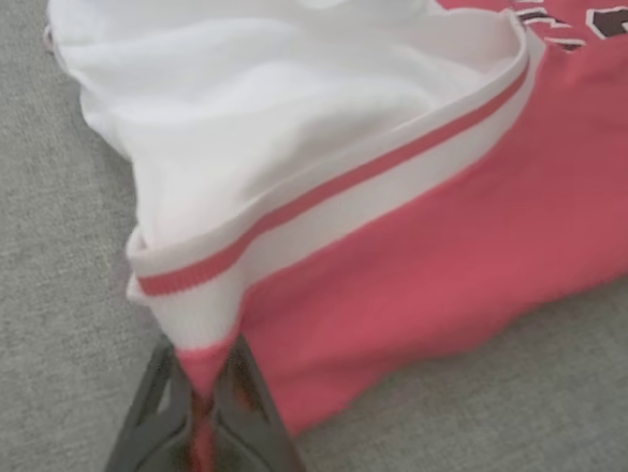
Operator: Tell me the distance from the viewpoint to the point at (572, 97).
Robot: That's 195 millimeters.
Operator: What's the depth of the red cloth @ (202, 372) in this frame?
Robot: Maybe 87 millimeters.
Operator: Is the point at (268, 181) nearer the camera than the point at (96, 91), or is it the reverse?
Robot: The closer one is the point at (268, 181).
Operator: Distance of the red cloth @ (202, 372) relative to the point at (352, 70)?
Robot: Roughly 91 millimeters in a straight line.
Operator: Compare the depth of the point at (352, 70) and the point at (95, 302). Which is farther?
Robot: It's the point at (352, 70).
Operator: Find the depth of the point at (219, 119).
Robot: 127 millimeters from the camera.
